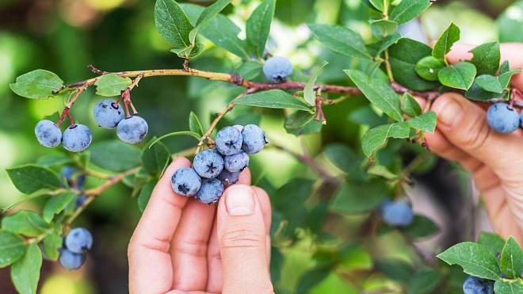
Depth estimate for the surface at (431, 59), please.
The camera is 35.3 centimeters from the surface at (431, 59).
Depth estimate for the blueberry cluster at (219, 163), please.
The camera is 31.9 centimeters from the blueberry cluster at (219, 163).
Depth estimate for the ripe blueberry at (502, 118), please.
The camera is 34.4 centimeters from the ripe blueberry at (502, 118).
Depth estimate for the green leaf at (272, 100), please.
The camera is 32.6 centimeters from the green leaf at (272, 100).
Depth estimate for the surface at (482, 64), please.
The camera is 34.7 centimeters from the surface at (482, 64).
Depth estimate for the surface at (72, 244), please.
The camera is 37.4 centimeters from the surface at (72, 244).
